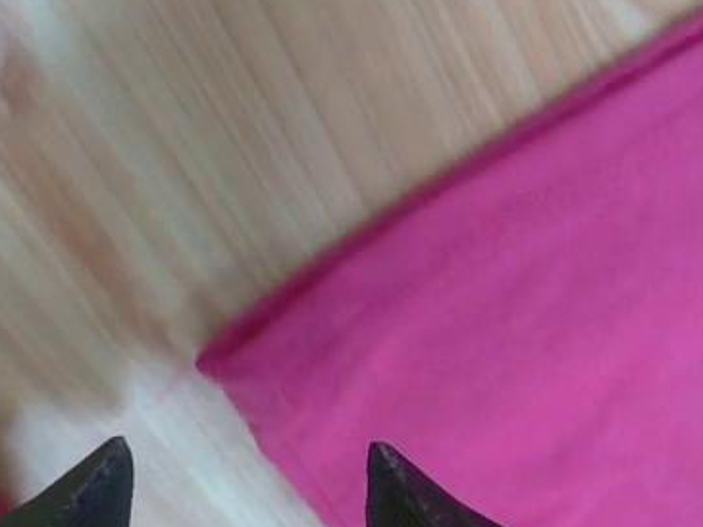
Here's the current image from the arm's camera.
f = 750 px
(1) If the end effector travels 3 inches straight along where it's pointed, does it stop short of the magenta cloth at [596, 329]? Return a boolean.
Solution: False
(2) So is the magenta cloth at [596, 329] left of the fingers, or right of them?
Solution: Looks like right.
